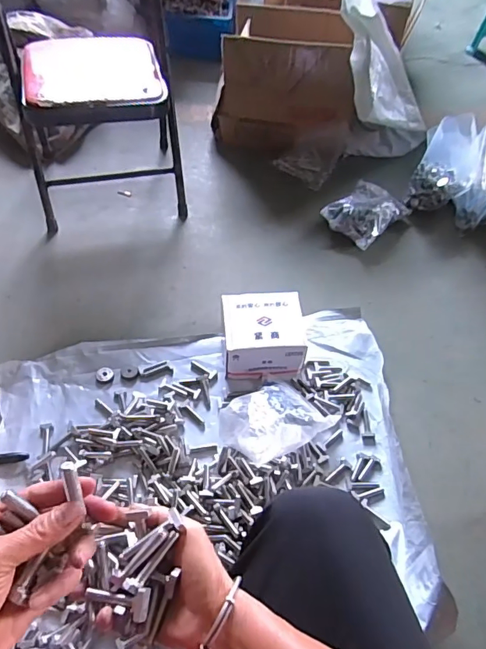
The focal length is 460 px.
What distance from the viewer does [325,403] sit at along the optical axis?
0.82 meters

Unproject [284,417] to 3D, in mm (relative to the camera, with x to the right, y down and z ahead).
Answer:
(63, 140, 675)

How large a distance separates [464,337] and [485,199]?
0.40 m

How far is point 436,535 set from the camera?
67.8 cm

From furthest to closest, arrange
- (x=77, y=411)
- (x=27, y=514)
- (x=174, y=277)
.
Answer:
(x=174, y=277)
(x=77, y=411)
(x=27, y=514)

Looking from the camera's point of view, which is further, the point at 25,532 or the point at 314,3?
the point at 314,3

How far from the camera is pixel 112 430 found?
0.75 metres

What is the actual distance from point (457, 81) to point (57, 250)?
153.7 cm

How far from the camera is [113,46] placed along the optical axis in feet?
3.50

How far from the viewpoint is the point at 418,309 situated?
97.2cm

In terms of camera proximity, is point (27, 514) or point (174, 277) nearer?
point (27, 514)

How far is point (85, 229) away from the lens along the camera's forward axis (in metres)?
1.11

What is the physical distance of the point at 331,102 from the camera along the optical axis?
1244mm

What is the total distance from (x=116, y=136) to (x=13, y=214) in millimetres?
353

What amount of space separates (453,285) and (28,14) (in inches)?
53.30

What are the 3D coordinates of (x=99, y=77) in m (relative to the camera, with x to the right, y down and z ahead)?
(-0.291, -0.496, 0.982)

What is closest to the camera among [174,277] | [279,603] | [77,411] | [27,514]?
[27,514]

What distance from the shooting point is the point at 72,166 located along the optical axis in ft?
4.13

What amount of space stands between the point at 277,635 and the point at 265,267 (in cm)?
81.8

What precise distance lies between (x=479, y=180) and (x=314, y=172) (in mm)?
407

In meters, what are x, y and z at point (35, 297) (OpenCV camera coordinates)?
(-0.429, -0.053, 0.958)

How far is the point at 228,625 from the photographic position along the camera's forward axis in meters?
0.32

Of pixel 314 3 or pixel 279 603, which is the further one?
pixel 314 3
